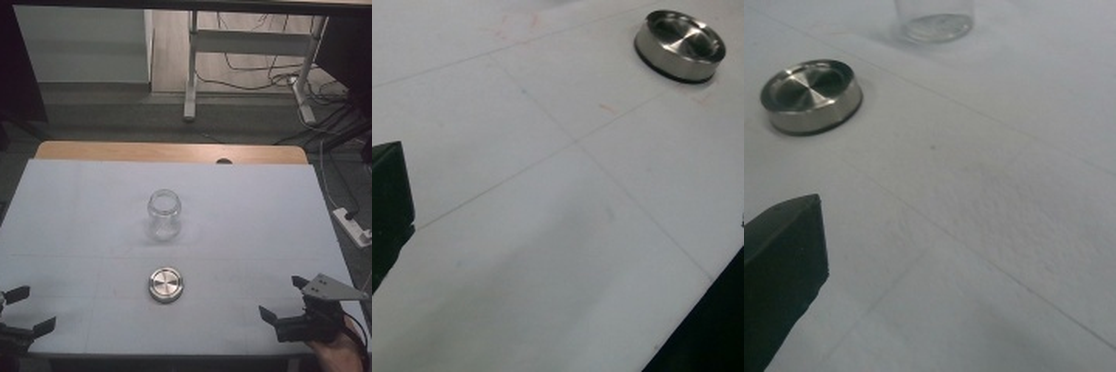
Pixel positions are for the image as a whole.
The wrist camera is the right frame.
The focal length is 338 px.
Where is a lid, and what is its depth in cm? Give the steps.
Location: (809, 93)
Endpoints: (768, 112), (857, 81)
Span in the image = √((857 - 768)² + (112 - 81)²) = 94 px
Actual span ≈ 6.7 cm
Distance from the camera = focal length · actual span / span in the image = 338 · 6.7 / 94 = 24.1 cm
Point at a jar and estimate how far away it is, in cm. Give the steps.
Location: (933, 21)
Endpoints: (896, 22), (974, 22)
Span in the image = 974 - 896 = 78 px
Actual span ≈ 7.7 cm
Distance from the camera = focal length · actual span / span in the image = 338 · 7.7 / 78 = 33.4 cm
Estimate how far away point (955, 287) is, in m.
0.168
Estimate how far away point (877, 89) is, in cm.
27.9
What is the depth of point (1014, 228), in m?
0.188
